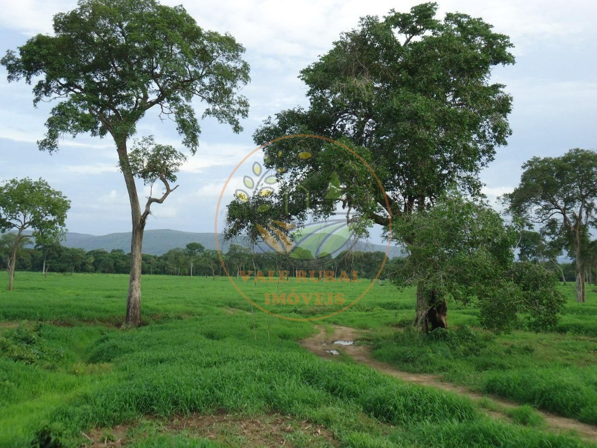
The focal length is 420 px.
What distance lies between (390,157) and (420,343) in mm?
5728

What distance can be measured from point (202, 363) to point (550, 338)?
12.1 m

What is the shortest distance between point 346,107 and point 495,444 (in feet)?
35.8

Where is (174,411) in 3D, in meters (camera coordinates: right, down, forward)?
(-1.89, 2.84, 6.31)

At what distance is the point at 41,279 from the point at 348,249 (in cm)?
4538

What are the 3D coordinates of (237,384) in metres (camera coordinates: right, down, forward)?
(-1.05, 2.78, 7.20)

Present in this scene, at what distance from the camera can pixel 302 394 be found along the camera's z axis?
22.6 ft

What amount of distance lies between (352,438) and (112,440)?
3.10m

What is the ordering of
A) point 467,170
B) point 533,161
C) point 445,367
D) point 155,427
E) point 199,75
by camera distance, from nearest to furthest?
point 155,427 < point 445,367 < point 467,170 < point 199,75 < point 533,161

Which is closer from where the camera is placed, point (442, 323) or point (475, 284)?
point (475, 284)

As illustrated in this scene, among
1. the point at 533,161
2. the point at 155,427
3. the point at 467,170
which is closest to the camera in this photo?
the point at 155,427

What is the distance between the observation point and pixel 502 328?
35.1 ft

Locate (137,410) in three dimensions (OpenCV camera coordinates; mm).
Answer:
(-2429, 2815, 6270)

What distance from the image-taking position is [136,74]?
15.3 m

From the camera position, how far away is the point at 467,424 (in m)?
5.81

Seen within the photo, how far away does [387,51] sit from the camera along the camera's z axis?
552 inches

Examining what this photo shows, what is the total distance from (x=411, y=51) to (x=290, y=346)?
1015cm

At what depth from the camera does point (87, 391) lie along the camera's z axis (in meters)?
6.82

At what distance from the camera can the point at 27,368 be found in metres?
8.08

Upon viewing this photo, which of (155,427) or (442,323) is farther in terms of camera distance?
(442,323)

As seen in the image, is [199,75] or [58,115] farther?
[199,75]

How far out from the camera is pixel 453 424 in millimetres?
5812

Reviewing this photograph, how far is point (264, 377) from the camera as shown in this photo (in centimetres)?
769
